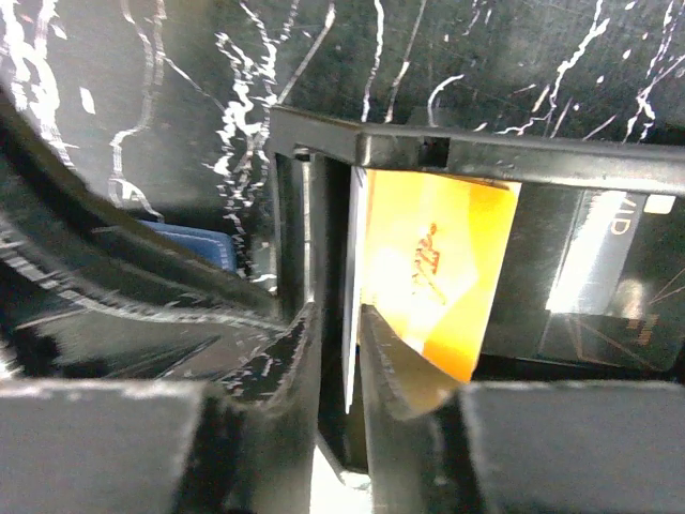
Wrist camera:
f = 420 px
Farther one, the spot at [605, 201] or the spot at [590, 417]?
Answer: the spot at [605, 201]
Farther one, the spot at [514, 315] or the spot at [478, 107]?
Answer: the spot at [514, 315]
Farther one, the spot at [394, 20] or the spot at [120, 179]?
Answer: the spot at [120, 179]
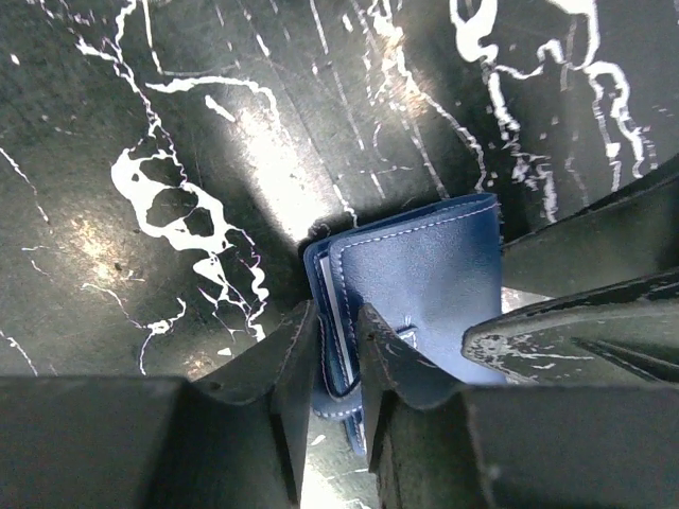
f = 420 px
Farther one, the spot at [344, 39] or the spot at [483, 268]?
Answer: the spot at [483, 268]
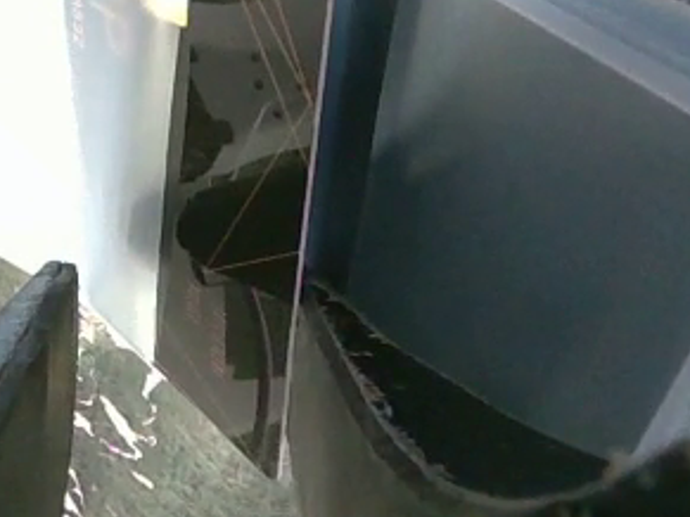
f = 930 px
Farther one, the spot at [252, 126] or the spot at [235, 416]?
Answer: the spot at [235, 416]
